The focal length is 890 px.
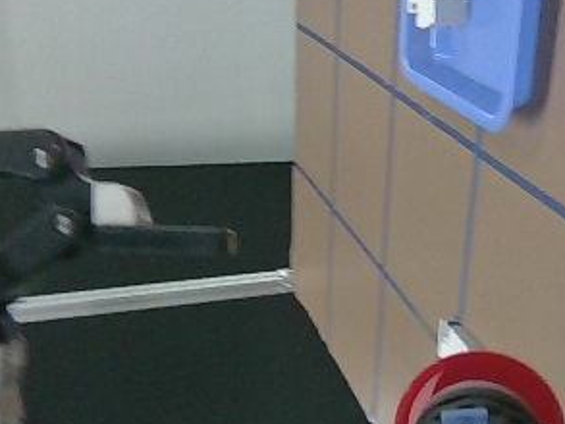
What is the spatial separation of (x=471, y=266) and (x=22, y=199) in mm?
703

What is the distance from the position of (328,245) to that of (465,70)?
24.05 inches

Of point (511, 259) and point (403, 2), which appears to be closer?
point (511, 259)

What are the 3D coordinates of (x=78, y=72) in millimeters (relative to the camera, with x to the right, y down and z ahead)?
(-486, -334, 2269)

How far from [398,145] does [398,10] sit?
0.513 feet

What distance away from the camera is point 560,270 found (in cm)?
71.4

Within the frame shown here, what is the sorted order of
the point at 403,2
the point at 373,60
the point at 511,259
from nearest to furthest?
the point at 511,259 < the point at 403,2 < the point at 373,60

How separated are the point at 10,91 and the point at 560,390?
5.937 feet

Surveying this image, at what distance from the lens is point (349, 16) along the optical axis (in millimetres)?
1220

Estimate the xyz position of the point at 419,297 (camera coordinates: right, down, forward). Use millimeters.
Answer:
(162, 102, 1047)

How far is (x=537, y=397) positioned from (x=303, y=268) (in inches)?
56.11

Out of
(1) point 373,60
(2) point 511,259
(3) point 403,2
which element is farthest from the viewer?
(1) point 373,60

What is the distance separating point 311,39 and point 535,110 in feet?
2.385

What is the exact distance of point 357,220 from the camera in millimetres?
1266

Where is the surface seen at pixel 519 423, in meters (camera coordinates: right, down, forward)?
(0.048, 0.043, 0.176)

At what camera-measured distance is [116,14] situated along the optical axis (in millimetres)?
2237

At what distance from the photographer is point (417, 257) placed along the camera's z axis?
103.7 cm

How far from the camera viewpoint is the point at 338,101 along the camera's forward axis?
130.5 cm

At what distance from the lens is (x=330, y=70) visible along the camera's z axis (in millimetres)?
1336

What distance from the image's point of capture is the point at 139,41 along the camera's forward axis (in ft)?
7.446

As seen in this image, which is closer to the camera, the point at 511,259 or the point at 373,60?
the point at 511,259

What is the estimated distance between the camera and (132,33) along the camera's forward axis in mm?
2261
